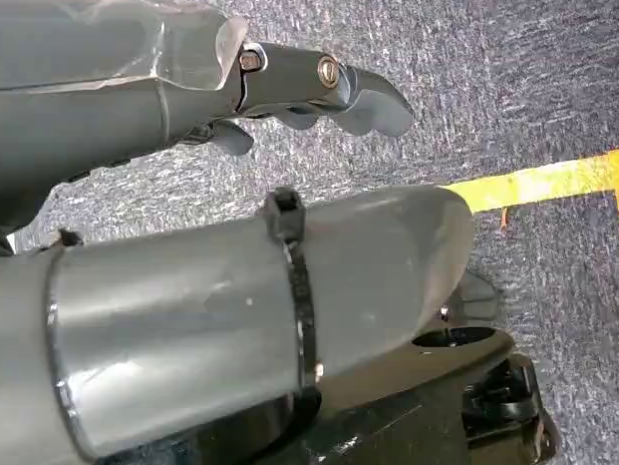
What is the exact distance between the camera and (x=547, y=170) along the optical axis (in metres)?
0.541

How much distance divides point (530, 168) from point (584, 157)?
0.060 meters

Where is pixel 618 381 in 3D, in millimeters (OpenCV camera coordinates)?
(373, 180, 512)

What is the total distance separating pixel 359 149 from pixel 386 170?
0.175 feet

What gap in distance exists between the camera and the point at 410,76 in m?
0.614

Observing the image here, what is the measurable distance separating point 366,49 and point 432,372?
56.8 cm

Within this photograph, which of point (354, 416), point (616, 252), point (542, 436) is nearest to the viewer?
point (354, 416)

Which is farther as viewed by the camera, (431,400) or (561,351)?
(561,351)

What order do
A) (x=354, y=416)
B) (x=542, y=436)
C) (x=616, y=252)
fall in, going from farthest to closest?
1. (x=616, y=252)
2. (x=542, y=436)
3. (x=354, y=416)

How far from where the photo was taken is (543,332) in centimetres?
54.5

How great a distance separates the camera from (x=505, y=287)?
563 mm

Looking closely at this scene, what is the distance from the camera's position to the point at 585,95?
1.720 ft

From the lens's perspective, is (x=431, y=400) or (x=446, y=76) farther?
(x=446, y=76)

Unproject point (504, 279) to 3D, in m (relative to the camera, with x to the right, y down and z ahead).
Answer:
(0.257, 0.063, 0.563)

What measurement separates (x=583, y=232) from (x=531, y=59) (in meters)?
0.231

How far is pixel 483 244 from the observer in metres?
0.573

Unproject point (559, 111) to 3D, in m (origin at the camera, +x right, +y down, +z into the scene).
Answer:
(0.314, -0.152, 0.536)

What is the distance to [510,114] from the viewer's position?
22.02 inches

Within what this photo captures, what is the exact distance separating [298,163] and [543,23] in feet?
1.249

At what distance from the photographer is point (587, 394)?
1.724ft

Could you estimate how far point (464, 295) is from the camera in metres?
0.580

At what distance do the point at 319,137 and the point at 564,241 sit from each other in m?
0.370

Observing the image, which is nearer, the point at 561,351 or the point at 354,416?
the point at 354,416
